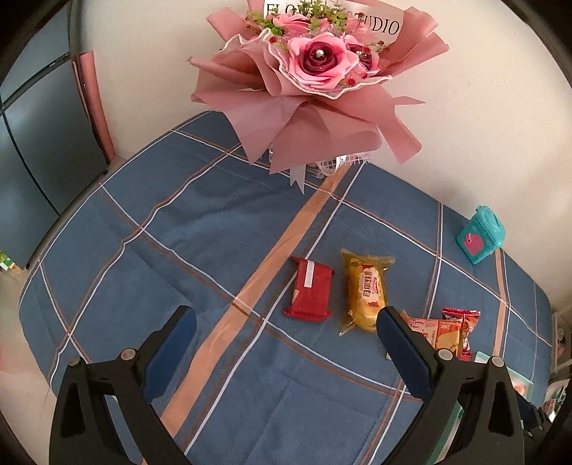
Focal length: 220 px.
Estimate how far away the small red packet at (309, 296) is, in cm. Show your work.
Real size ≈ 6.9 cm
Endpoints: (306, 321), (314, 261)
Size in the image = √((314 − 306)² + (321 − 261)²) = 61 px
Distance from the camera = focal length × real size ÷ size in the image = 220 × 6.9 ÷ 61 = 24.9 cm
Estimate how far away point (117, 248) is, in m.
0.259
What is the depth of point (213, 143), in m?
0.407
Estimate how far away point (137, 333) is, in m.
0.203
